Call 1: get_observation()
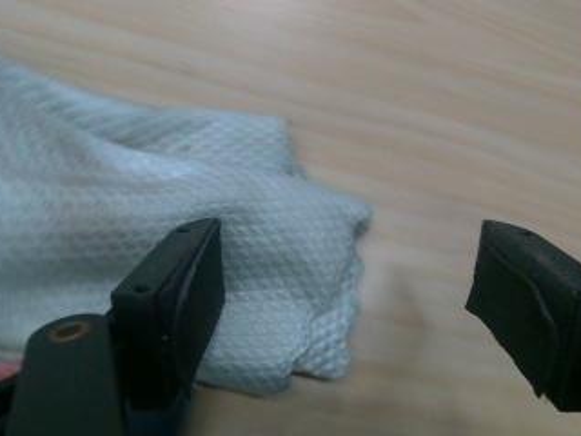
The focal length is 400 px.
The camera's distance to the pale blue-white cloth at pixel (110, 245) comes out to 3.6 inches.
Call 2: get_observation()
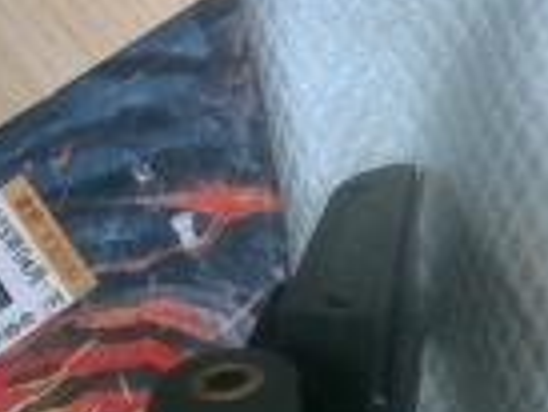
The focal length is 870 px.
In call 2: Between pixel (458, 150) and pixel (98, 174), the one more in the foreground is pixel (458, 150).
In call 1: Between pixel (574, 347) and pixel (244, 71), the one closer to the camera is pixel (574, 347).
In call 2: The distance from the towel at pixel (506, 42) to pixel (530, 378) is 1.4 inches.
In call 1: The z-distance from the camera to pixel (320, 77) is 5.7 inches.
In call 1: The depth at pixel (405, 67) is 6.0 inches.
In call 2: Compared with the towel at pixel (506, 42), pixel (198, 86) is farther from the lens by 1.5 inches.
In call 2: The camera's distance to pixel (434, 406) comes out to 3.6 inches.
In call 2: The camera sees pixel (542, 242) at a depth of 3.3 inches.
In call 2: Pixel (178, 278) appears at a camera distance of 4.8 inches.
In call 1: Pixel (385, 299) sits 4.8 inches from the camera.
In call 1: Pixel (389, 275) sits 4.9 inches from the camera.
